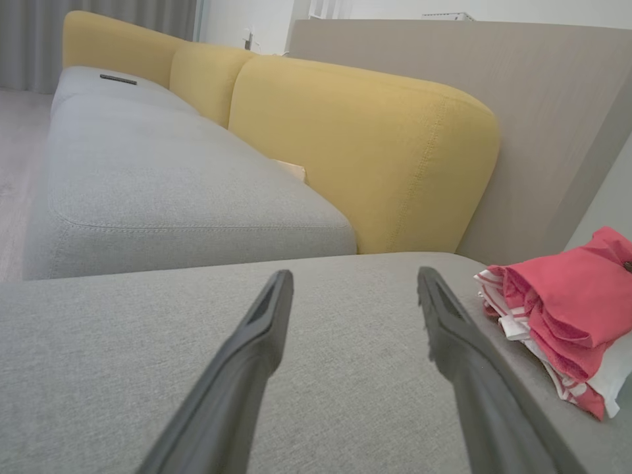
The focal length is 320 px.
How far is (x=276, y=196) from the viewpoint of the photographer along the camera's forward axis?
0.684 metres

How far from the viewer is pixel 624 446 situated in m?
0.238

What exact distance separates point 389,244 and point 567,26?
25.49 inches

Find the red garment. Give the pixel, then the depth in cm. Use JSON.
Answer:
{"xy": [583, 290], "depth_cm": 29.9}

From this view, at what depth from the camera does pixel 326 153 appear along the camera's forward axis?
0.908 m

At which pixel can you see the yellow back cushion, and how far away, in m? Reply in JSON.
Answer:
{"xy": [359, 151], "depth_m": 0.793}

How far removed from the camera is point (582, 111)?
64.8 cm

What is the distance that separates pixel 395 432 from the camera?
0.201 meters

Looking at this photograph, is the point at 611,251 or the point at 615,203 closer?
the point at 611,251

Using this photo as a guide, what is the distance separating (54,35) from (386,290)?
357.6 centimetres

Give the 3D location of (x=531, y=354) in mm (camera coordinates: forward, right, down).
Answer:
(326, 240, 131)

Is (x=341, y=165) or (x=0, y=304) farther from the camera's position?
(x=341, y=165)

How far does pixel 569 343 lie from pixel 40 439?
38.7 cm

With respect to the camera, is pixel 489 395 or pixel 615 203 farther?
pixel 615 203

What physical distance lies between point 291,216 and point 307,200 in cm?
10.5

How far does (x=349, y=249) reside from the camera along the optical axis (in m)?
0.734

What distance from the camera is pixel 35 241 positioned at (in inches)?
18.66

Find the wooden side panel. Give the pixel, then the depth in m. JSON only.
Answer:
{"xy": [524, 99], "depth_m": 0.746}

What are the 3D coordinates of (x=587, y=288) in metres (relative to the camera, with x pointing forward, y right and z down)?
(0.301, 0.284, 0.053)

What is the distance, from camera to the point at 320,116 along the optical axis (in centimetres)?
93.5
